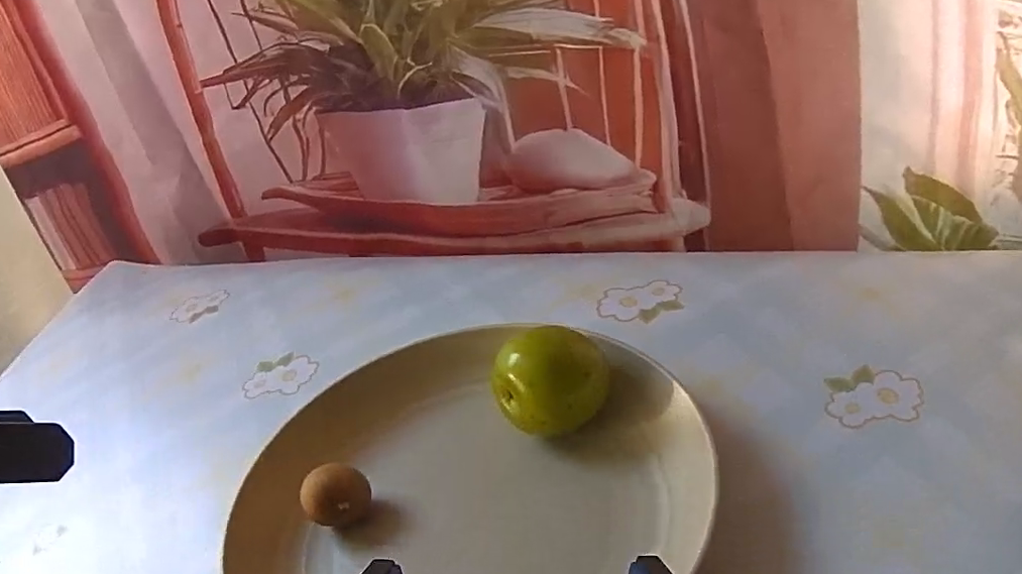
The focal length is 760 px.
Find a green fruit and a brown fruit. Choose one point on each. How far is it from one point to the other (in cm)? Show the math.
Green fruit: pixel (552, 377), depth ≈ 30.8 cm
Brown fruit: pixel (334, 495), depth ≈ 30.7 cm
Gap in the image plane ≈ 10.2 cm
Depth gap = 30.8 - 30.7 = 0.1 cm
Distance = sqrt(gap in the image plane^2 + depth gap^2) = sqrt(10.2^2 + 0.1^2) = 10.2 cm
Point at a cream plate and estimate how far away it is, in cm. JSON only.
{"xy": [513, 537], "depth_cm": 29.5}
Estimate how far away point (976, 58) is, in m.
0.387
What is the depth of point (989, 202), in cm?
45.5
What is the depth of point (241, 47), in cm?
53.3
